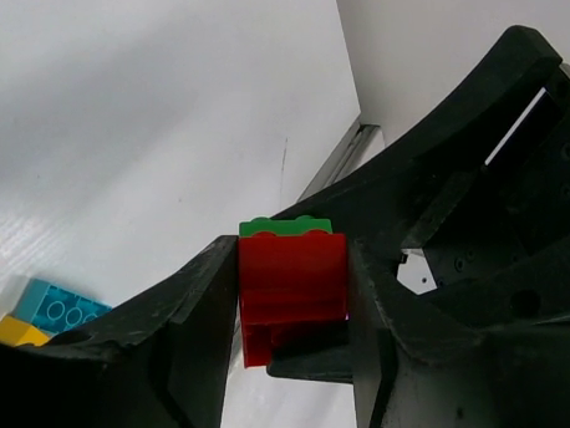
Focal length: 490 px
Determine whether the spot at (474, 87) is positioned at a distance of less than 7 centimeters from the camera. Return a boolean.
false
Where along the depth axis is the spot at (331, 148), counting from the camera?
72.4 centimeters
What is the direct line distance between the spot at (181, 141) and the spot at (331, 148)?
31.2 centimeters
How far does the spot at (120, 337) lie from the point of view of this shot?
7.4 centimeters
